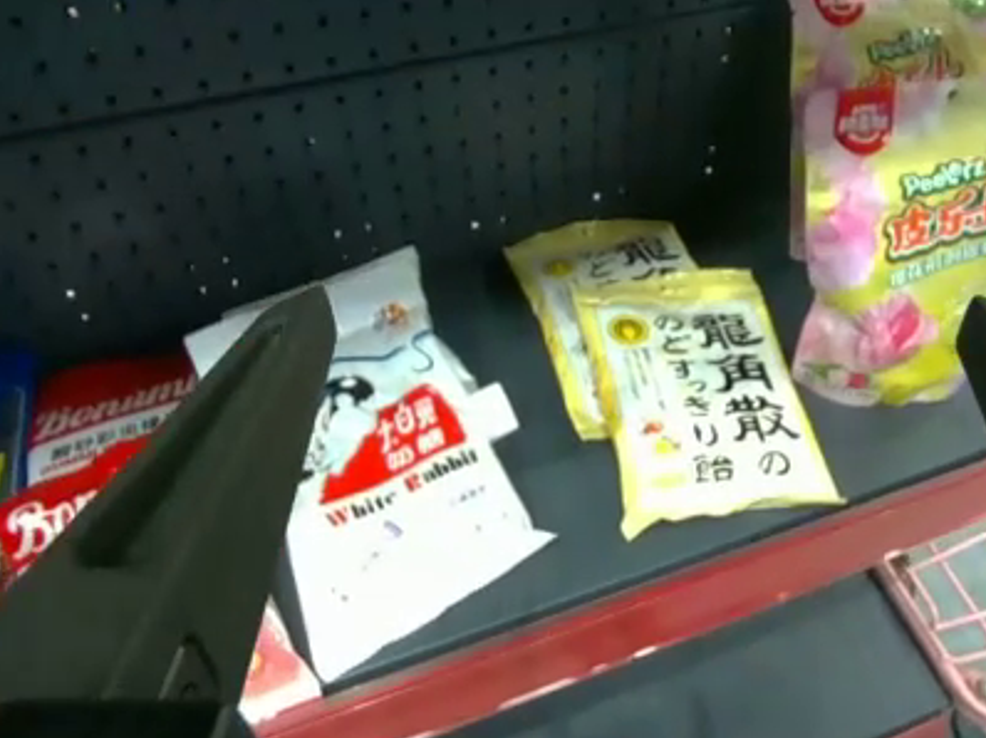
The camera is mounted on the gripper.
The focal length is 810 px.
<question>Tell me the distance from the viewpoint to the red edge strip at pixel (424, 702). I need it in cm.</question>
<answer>41.7</answer>
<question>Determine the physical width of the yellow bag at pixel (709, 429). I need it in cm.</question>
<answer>11.9</answer>
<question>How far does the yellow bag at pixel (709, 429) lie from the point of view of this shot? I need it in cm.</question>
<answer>48.4</answer>
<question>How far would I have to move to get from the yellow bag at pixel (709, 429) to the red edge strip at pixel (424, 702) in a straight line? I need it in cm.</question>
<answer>21.6</answer>
